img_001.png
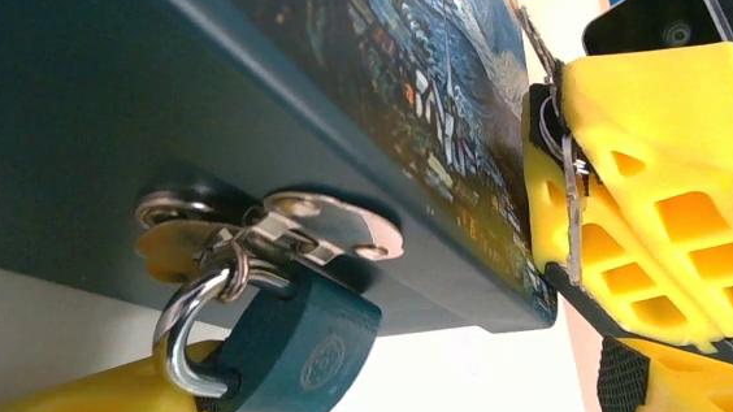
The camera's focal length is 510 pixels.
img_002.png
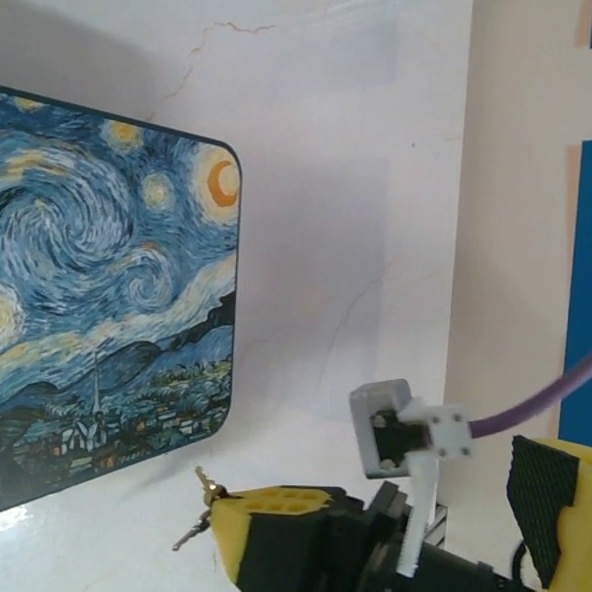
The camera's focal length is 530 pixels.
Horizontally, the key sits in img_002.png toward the left.
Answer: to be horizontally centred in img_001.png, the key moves left.
